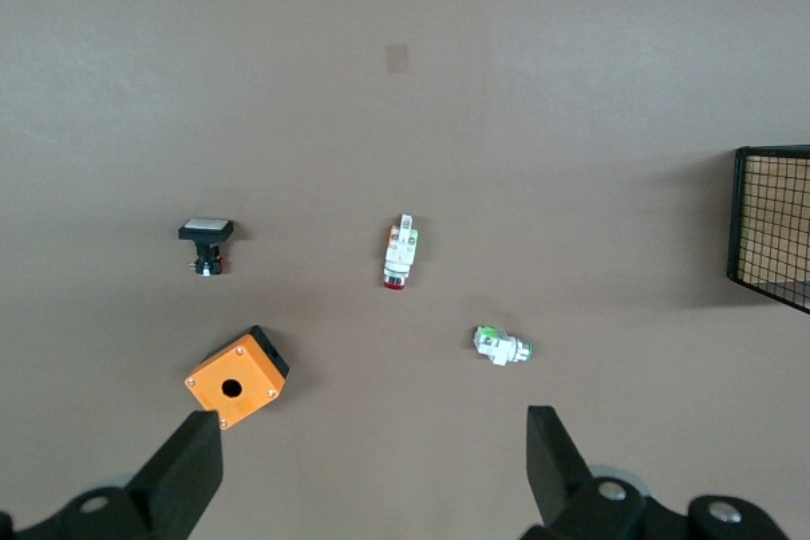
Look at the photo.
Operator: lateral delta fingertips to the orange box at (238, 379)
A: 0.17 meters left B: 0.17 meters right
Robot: A
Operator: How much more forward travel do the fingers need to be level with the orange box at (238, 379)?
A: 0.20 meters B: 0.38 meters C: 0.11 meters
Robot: B
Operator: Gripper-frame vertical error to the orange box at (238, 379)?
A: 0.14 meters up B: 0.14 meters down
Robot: B
